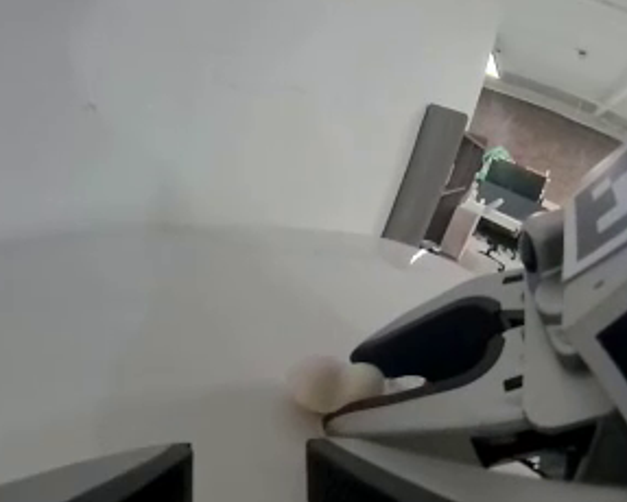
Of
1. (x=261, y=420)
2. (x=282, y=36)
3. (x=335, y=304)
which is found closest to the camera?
(x=261, y=420)

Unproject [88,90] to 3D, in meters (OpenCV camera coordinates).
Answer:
(-0.197, -0.156, 0.243)

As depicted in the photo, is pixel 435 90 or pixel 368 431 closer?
pixel 368 431

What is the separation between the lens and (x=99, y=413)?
135mm

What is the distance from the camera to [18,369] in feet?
0.429

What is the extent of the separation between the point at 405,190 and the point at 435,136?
204 mm

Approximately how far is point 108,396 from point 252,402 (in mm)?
86

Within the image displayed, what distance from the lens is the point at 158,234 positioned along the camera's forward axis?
1.111ft

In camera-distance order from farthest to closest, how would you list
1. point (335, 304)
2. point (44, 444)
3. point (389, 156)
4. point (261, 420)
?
point (389, 156)
point (335, 304)
point (261, 420)
point (44, 444)

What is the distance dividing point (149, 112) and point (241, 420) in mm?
311

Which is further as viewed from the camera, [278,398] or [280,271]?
[280,271]

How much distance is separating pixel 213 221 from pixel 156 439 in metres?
0.352

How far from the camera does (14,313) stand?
16.2 cm

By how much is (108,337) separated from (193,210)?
256 mm

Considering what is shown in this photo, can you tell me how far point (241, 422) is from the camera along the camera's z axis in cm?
16.8

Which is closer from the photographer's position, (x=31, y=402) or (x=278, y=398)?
(x=31, y=402)

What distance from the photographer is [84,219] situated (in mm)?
287

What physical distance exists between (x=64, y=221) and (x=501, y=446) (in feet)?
1.219

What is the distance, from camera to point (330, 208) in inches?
29.30

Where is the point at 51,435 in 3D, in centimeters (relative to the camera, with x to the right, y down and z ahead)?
(-12.4, 9.1, 11.1)

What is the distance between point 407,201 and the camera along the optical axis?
116.1cm

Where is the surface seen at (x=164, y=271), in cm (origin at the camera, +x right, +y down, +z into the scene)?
(-13.3, 1.8, 27.6)

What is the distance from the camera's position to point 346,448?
0.100 meters
